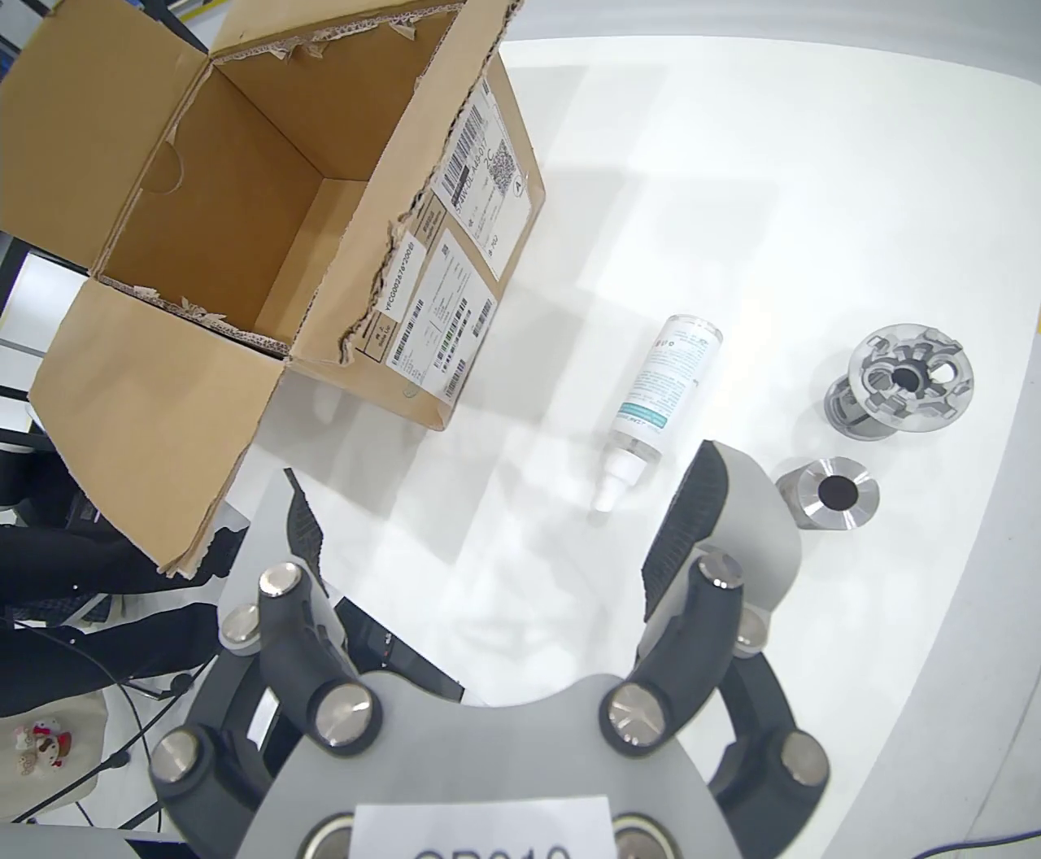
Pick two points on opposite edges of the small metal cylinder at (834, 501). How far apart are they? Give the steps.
Real span ≈ 3.8 cm
Edges: (814, 460), (849, 529)
Span in the image = sqrt((849 - 814)^2 + (529 - 460)^2) = 77 px
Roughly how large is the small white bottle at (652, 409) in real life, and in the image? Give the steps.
Real span ≈ 14.9 cm
Edges: (599, 511), (700, 318)
Span in the image = sqrt((700 - 599)^2 + (511 - 318)^2) = 218 px
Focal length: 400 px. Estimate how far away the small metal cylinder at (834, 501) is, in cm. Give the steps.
Distance from the camera = focal length * real span / span in the image = 400 * 3.8 / 77 = 19.7 cm
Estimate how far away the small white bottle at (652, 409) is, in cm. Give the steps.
Distance from the camera = focal length * real span / span in the image = 400 * 14.9 / 218 = 27.3 cm
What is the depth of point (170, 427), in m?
0.207
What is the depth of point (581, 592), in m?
0.285
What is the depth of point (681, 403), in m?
0.255
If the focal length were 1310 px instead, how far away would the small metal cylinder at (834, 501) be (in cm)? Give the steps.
Distance from the camera = focal length * real span / span in the image = 1310 * 3.8 / 77 = 64.6 cm
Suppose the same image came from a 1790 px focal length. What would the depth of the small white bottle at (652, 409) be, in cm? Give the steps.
Distance from the camera = focal length * real span / span in the image = 1790 * 14.9 / 218 = 122.3 cm
